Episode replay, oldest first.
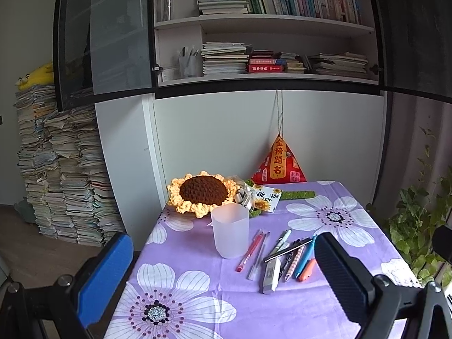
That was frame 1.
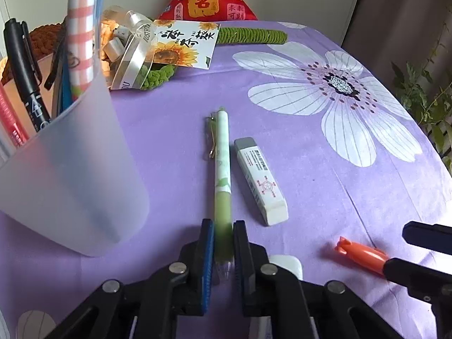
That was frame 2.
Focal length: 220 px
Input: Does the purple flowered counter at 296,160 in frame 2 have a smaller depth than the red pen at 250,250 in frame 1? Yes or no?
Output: yes
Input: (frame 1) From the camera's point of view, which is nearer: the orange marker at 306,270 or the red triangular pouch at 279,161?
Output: orange marker
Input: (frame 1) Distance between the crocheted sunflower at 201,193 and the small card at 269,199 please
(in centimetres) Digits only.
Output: 18.5
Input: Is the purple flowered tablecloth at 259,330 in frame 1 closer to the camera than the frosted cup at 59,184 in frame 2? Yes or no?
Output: no
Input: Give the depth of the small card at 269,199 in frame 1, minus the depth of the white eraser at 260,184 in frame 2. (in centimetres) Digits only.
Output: 45.5
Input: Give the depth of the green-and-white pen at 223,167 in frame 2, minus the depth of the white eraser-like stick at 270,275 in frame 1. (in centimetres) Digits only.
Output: -21.1
